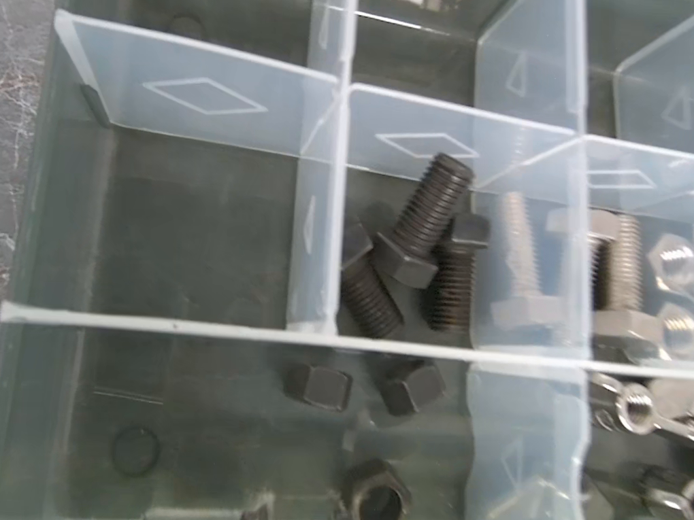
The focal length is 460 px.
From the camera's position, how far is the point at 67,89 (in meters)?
0.114

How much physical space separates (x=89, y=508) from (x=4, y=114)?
126 millimetres

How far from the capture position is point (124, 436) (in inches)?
5.51

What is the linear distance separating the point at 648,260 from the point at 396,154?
11.4 cm

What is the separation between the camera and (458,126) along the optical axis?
0.141 metres

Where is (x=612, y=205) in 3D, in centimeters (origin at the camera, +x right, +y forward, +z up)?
(10.5, 19.7, 2.0)

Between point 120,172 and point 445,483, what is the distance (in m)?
0.157

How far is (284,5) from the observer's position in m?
0.175

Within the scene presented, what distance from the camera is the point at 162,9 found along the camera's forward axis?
0.163 metres

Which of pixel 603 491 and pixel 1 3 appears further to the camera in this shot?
pixel 603 491

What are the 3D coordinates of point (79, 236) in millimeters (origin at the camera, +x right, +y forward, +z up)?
(-86, 137, 7)

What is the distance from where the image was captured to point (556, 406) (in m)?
0.136

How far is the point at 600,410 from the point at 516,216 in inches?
3.27

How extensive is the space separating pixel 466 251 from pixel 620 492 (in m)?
0.116

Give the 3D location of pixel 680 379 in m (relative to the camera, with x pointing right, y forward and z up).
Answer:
(0.131, 0.196, -0.045)

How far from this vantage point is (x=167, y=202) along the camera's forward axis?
0.155 meters

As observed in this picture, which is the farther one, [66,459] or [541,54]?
[541,54]

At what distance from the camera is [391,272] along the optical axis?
0.511 ft

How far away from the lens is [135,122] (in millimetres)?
147

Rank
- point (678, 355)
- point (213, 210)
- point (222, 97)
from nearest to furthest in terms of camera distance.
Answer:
point (222, 97), point (213, 210), point (678, 355)

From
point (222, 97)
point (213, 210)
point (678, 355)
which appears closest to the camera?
point (222, 97)
